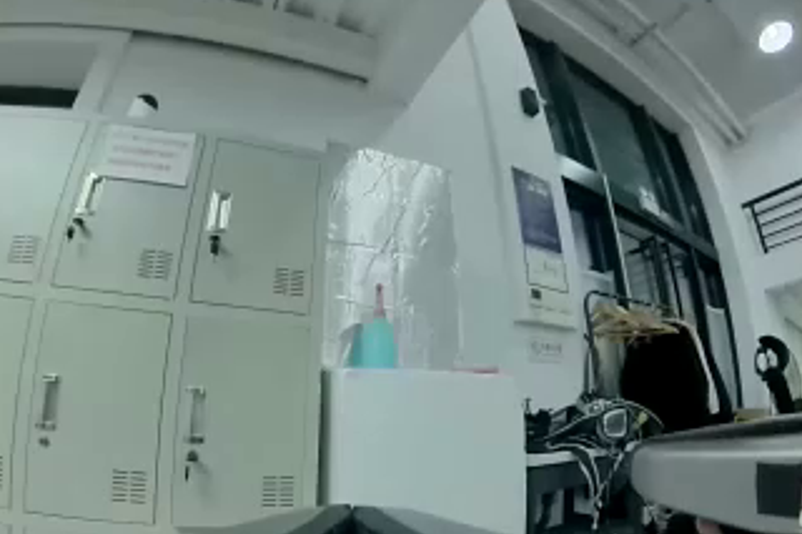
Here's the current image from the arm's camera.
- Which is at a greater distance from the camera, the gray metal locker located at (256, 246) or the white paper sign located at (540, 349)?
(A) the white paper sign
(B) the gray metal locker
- (A) the white paper sign
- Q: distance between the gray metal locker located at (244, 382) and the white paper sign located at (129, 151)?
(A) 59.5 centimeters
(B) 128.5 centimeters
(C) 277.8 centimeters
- (A) 59.5 centimeters
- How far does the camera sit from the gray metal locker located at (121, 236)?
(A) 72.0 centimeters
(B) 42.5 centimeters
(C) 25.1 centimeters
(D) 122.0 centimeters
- (A) 72.0 centimeters
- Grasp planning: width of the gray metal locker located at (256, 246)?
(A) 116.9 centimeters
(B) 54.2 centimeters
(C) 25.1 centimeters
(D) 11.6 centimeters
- (C) 25.1 centimeters
